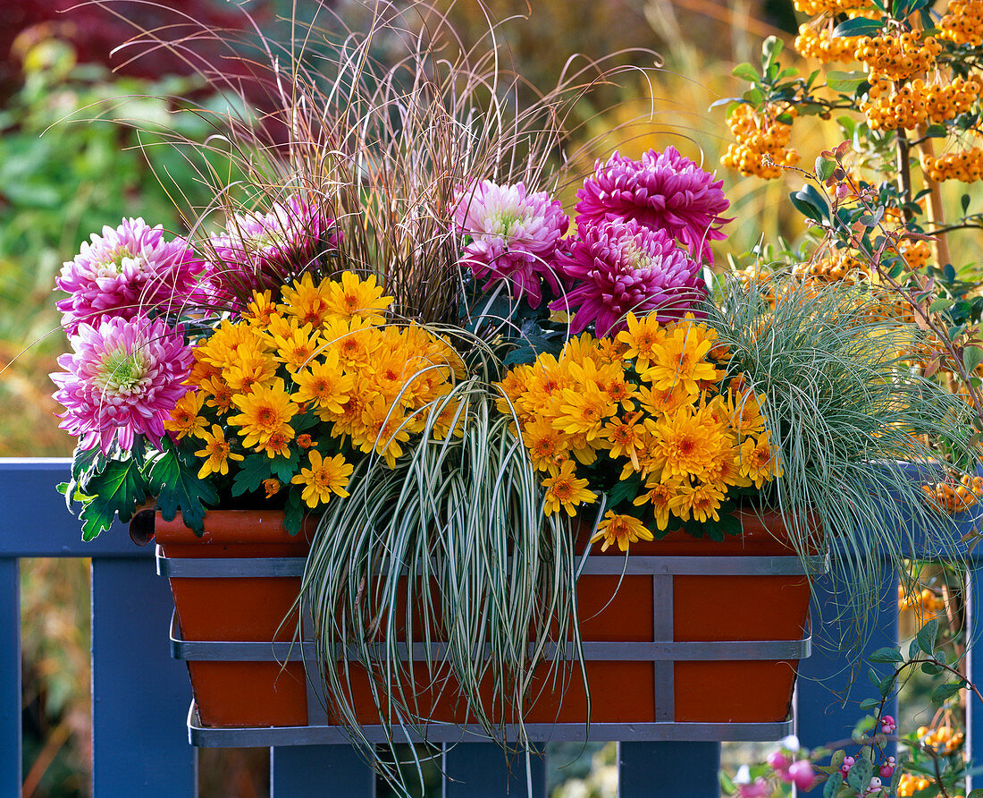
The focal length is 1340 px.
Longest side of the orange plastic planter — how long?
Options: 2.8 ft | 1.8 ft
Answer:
1.8 ft
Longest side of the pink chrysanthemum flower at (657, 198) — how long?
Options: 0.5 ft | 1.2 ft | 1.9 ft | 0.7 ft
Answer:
0.5 ft
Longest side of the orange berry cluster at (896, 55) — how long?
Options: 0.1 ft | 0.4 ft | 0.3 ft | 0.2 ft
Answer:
0.3 ft
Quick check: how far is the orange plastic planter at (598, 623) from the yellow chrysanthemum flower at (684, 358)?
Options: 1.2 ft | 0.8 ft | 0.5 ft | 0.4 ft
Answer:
0.8 ft
